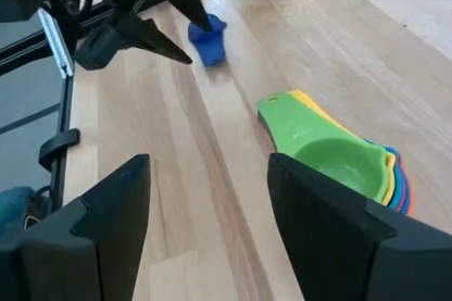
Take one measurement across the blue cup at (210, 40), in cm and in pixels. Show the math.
Real span: about 4.9 cm
Opposite edges: (189, 40), (223, 40)
Apparent span = 223 - 189 = 34 px
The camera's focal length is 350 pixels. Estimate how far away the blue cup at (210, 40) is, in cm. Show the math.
Distance from the camera = focal length * real span / apparent span = 350 * 4.9 / 34 = 50.4 cm
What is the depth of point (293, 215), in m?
0.09
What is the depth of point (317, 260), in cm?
7.6
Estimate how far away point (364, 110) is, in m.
0.33
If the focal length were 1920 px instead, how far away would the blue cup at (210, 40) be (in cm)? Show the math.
Distance from the camera = focal length * real span / apparent span = 1920 * 4.9 / 34 = 276.7 cm
